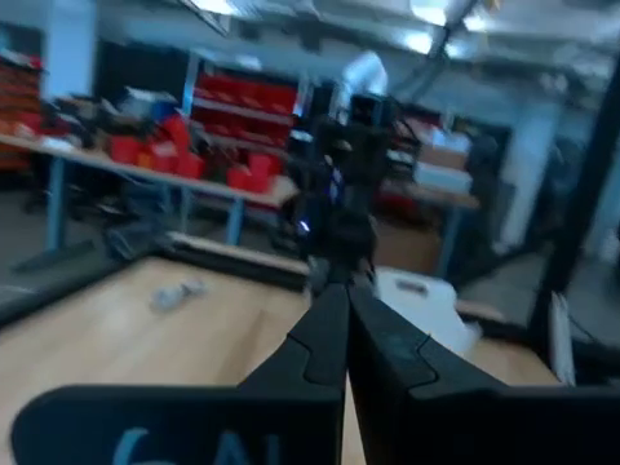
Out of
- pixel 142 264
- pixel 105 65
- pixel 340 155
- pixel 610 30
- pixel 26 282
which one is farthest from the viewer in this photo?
pixel 105 65

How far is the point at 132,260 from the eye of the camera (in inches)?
28.99

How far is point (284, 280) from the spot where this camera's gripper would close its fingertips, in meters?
0.686

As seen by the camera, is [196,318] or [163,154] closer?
[196,318]

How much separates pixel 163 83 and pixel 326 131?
4.005 meters

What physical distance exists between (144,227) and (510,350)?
11.328ft

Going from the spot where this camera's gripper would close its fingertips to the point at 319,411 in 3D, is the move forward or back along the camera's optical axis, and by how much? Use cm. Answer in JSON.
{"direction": "back", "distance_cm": 7.5}

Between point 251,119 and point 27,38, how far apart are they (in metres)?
2.338

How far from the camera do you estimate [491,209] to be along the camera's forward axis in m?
2.885

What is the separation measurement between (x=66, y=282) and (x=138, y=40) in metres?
4.302

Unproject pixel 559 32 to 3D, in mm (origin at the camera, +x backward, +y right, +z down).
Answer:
(-3513, 2114, -1688)

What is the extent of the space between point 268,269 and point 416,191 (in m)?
1.654

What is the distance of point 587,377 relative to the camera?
0.732m

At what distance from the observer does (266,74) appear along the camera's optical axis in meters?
4.185

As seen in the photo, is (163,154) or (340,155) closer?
(340,155)

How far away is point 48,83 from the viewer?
4.142 metres

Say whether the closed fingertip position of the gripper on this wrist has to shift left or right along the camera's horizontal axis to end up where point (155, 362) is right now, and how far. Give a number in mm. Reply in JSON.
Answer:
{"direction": "left", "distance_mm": 186}

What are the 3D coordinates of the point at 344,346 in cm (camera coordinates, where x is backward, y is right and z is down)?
(-7.1, 0.6, 2.0)

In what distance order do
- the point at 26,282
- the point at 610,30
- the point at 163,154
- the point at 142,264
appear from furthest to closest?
the point at 610,30
the point at 26,282
the point at 163,154
the point at 142,264

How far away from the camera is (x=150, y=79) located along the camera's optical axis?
4050mm

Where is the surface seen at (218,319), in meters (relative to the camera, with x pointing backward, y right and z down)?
(-0.608, -0.133, 0.127)

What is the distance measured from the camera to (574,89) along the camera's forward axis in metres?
3.655

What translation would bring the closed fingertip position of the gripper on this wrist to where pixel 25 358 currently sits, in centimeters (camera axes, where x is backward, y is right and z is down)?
(-32.2, -30.8, 11.1)

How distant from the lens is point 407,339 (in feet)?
0.242

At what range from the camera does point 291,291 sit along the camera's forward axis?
0.776 meters

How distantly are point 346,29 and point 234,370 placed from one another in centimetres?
422.8

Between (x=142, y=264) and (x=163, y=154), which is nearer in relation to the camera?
(x=142, y=264)
